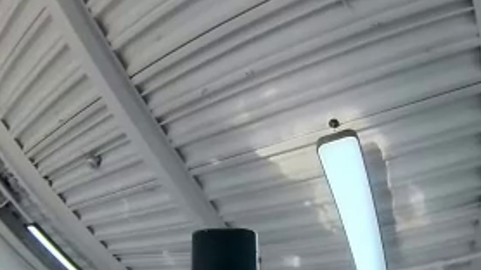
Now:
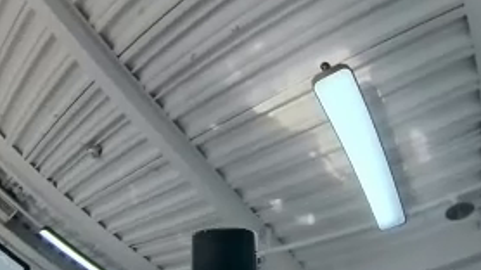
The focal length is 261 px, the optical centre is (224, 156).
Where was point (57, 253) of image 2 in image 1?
[42, 249]
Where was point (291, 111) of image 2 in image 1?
[292, 160]
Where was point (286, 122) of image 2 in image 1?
[286, 169]
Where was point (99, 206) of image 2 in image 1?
[90, 212]
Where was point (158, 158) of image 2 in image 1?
[153, 180]
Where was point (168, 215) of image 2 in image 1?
[156, 234]
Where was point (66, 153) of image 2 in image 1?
[66, 157]
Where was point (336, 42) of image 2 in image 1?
[349, 101]
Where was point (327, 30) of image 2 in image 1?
[342, 87]
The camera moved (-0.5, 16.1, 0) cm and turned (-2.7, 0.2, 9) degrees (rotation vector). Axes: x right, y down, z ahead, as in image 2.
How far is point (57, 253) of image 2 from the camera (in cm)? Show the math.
Same point in image 1: (42, 249)
Lens distortion: too large to triangulate
Depth ~ 354.6 cm
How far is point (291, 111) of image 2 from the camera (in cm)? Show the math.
Same point in image 1: (292, 160)
Lens distortion: small
With the camera's turn undone = (292, 160) rotated by (2.7, -0.2, -9) degrees = (290, 137)
Shift in y = 137 - 111 = 26 px
Pixels from centre = 137 - 156 = -19 px
Depth = (focal length * move down - pixels from centre * move ahead) / shift = (261 * 16.1 - (-19) * 0) / 26 = (4202.1 - 0) / 26 = 4202.1 / 26 = 161.6 cm
